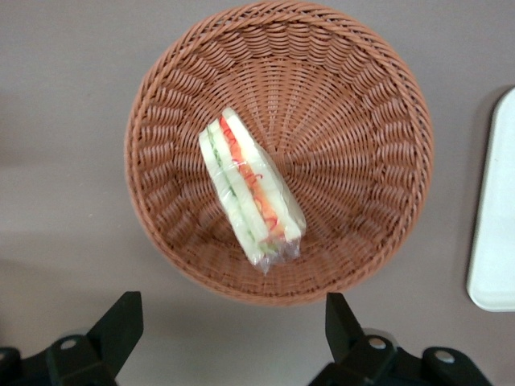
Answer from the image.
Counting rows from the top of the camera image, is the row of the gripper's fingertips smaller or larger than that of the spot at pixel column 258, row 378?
smaller
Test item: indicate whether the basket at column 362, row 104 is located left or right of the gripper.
right
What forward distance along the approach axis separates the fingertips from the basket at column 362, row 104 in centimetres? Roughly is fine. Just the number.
17
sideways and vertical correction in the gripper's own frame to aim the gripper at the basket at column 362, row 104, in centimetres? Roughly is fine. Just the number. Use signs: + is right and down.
[12, -12]
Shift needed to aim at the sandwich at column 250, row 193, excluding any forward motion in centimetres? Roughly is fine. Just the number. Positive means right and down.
[1, -4]
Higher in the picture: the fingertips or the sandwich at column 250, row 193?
the sandwich at column 250, row 193
